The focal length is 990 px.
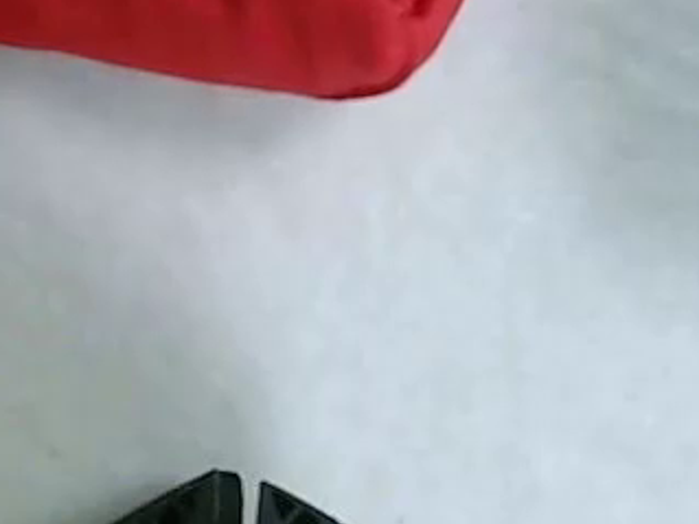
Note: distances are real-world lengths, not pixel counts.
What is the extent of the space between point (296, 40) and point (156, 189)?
26 millimetres

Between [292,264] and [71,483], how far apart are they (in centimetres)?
4.0

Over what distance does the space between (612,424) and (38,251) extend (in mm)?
79

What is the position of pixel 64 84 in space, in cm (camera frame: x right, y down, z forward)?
(-3.5, -2.2, 12.3)

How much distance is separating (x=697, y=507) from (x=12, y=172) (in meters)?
0.101

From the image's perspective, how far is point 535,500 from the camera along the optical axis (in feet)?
0.433

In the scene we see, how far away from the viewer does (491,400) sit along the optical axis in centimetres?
13.2

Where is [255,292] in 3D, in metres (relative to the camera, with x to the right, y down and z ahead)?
(-0.012, 0.004, 0.126)

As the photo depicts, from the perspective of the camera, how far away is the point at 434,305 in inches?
5.15

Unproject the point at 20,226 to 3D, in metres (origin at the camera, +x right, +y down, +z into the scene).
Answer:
(-0.041, -0.004, 0.121)

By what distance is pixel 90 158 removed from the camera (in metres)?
0.123

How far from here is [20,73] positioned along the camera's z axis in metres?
0.122

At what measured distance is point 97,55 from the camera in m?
0.118

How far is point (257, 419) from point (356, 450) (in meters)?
0.014

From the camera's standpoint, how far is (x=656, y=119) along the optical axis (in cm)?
13.8

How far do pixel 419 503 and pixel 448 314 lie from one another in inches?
0.99

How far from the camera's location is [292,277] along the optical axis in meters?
0.127

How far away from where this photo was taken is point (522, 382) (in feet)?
0.435
